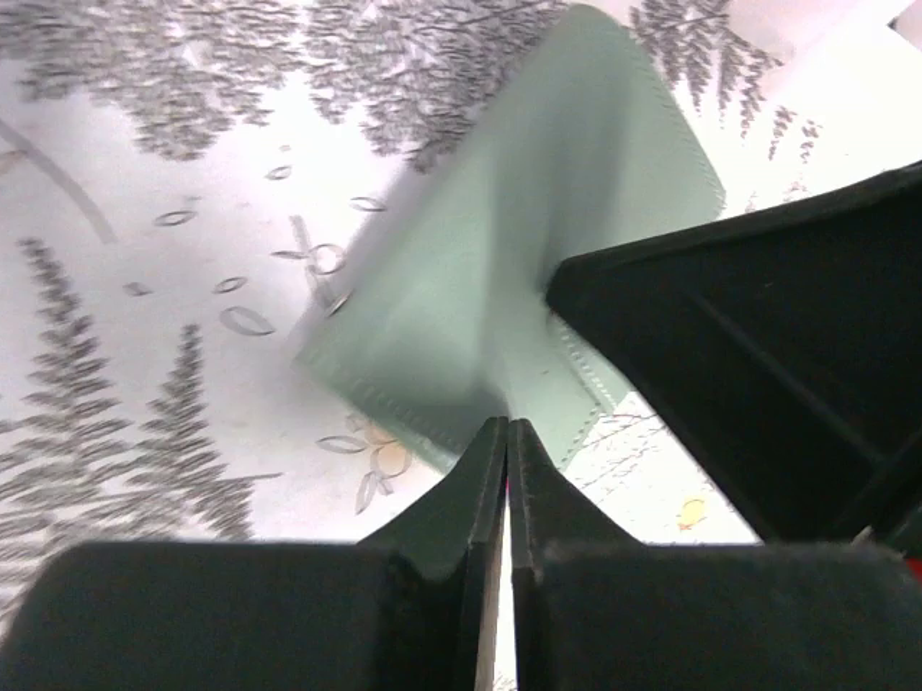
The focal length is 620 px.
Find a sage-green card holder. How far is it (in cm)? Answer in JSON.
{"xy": [575, 176], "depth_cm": 14.8}
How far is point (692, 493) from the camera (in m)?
0.227
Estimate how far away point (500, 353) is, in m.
0.148
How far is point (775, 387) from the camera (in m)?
0.107
